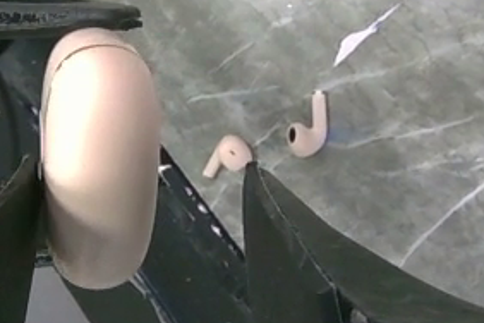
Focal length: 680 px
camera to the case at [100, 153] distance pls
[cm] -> The distance between the lens and the case at [100, 153] is 13.1 centimeters.
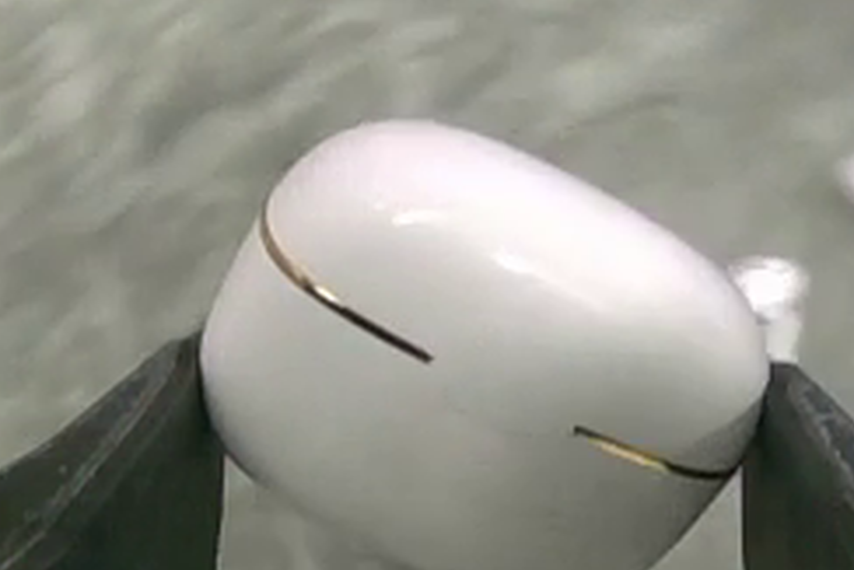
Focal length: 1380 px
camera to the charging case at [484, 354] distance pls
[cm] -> The distance between the lens and the charging case at [484, 354] is 12.6 centimeters.
